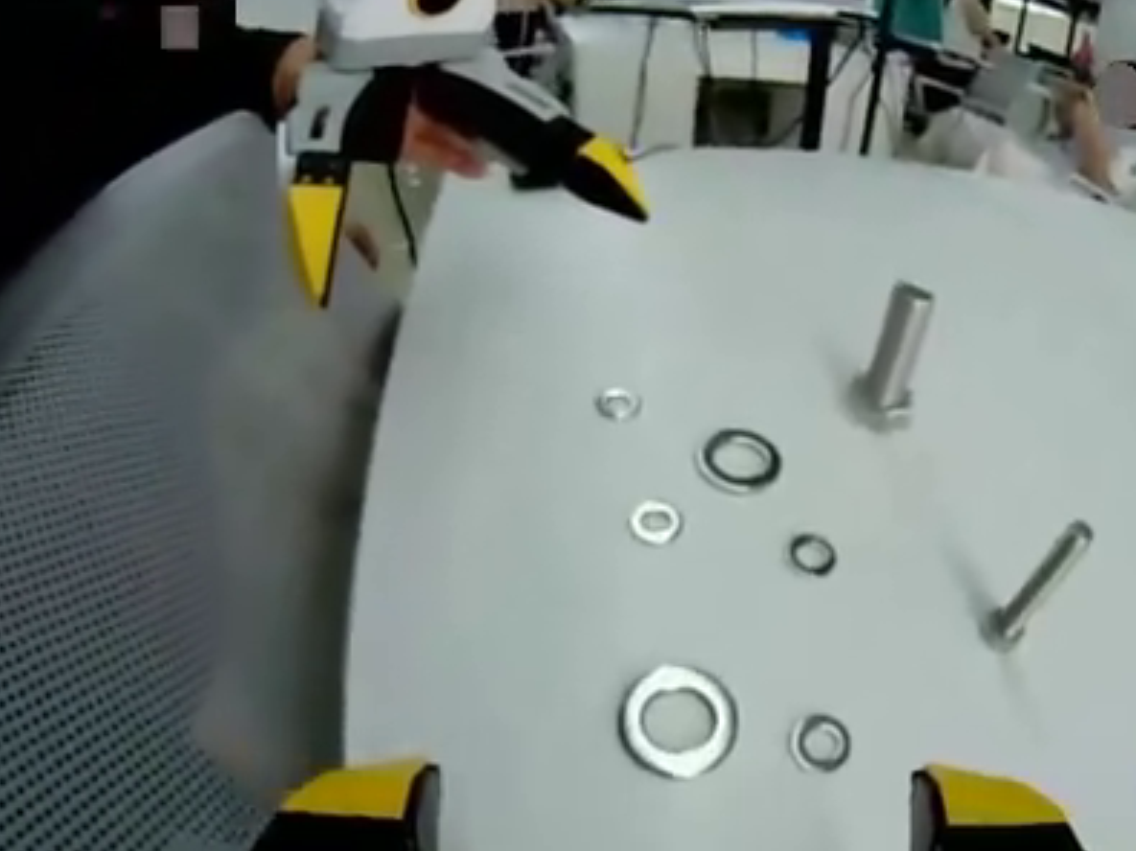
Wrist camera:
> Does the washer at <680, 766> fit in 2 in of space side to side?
Yep.
